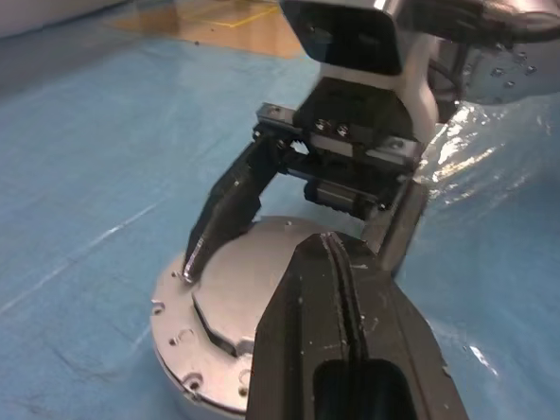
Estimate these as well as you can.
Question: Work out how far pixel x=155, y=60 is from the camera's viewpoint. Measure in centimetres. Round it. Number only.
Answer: 48

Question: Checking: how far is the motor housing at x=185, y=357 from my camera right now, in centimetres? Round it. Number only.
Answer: 13

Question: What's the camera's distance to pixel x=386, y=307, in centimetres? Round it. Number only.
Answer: 7

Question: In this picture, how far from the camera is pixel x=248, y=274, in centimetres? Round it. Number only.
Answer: 15

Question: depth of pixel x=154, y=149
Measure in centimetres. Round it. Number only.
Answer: 31

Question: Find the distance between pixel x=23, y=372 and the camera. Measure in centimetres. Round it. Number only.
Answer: 16

